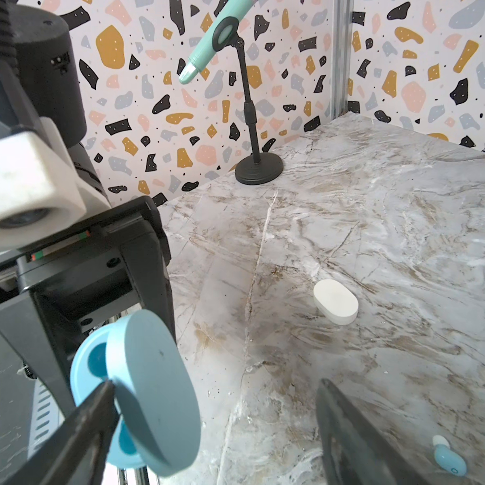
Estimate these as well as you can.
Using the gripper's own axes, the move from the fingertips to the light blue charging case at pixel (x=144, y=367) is 3 cm to the left, 0 cm up and 1 cm forward.
